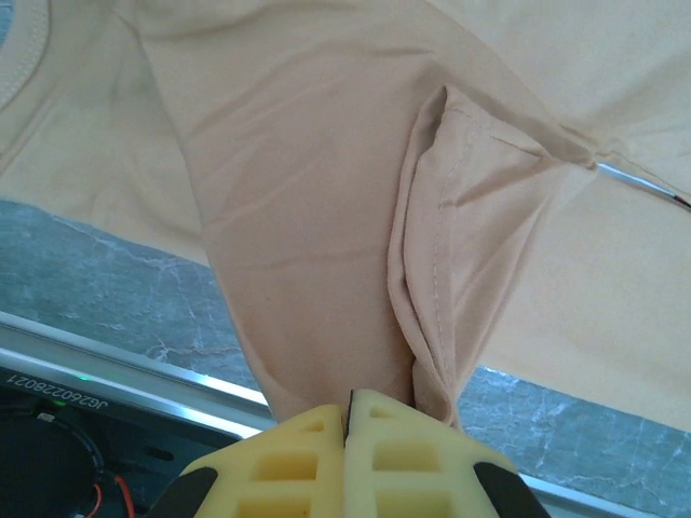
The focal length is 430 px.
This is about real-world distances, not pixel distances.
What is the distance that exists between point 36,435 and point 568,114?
274mm

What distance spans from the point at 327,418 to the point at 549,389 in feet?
0.61

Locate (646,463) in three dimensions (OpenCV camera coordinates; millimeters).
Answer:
(173, 115, 238)

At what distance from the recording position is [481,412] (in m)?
0.23

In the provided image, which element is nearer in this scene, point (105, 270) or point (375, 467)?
point (375, 467)

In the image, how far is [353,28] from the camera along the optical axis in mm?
161

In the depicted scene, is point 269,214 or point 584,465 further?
point 584,465

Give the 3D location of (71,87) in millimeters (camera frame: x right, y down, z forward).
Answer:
(-109, -70, 171)

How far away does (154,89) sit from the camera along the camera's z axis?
17.1 centimetres

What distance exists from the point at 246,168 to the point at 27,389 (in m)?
0.16

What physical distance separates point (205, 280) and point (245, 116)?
0.254 ft

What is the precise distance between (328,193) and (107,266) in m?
0.11

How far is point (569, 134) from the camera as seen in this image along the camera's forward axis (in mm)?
178

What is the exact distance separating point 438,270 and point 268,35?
114 mm

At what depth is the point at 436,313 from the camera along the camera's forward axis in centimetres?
17.9

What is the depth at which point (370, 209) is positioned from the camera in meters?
0.18

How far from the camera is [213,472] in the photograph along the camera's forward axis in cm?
6.2

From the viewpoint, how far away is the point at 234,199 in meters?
0.17

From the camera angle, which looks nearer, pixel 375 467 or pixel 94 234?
pixel 375 467

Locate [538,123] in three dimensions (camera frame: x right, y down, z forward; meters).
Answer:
(0.082, -0.057, 0.176)

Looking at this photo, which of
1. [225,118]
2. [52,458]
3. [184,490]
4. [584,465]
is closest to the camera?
[184,490]

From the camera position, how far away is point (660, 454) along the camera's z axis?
0.24 metres

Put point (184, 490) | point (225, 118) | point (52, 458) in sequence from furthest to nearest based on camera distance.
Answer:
point (52, 458), point (225, 118), point (184, 490)
